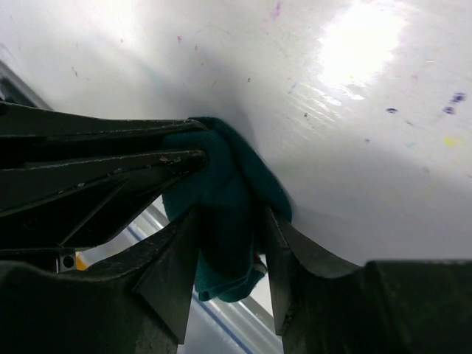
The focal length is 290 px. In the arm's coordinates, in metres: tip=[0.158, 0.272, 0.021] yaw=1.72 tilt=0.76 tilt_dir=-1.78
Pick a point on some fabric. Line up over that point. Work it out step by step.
Fabric: at (231, 189)
Where the gripper would land: (231, 211)
Gap right in the picture ≈ 0.003 m
Gap up in the picture ≈ 0.017 m
Picture right, in the arm's axes = (cos(yaw), sin(yaw)) = (cos(1.72), sin(1.72)) = (-0.149, 0.989)
Picture up, in the arm's axes = (-sin(yaw), cos(yaw)) = (-0.989, -0.149)
Move = gap right * picture right + gap up * picture up = 0.003 * (-0.149, 0.989) + 0.017 * (-0.989, -0.149) = (-0.017, 0.000) m
New position = tip + move = (0.158, 0.272) + (-0.017, 0.000) = (0.141, 0.272) m
Length of the move = sqrt((-0.017)^2 + 0.000^2) = 0.017 m
Lined up to begin with (within 0.02 m)? 0.017 < 0.02, so yes
